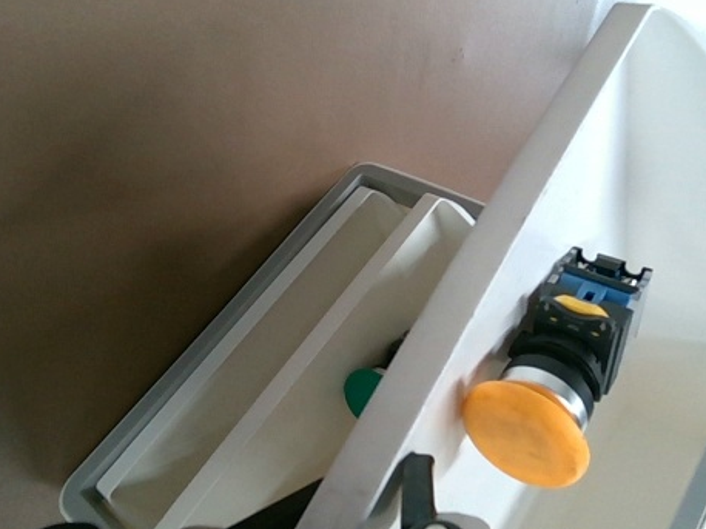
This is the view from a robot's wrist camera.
Teleop here, how wide is the orange-yellow button at 515,418 so I can set the jaws?
Answer: I'd put it at 4.0 cm.
